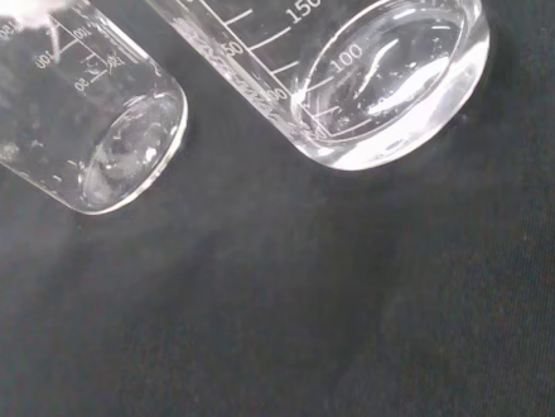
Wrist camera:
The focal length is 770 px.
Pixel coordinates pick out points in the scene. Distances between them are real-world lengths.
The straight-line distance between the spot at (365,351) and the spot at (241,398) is 36 mm.
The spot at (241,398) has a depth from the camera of 193 mm.
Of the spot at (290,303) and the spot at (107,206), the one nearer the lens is the spot at (290,303).
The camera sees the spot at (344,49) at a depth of 182 mm.
